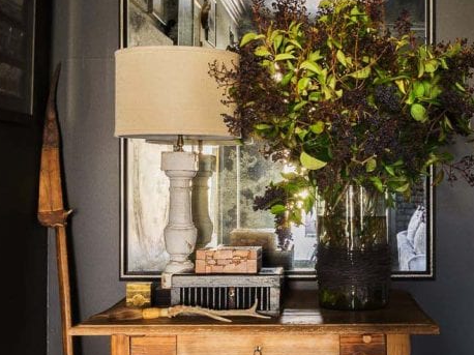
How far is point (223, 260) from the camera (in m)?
2.113
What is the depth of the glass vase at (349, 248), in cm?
208.4
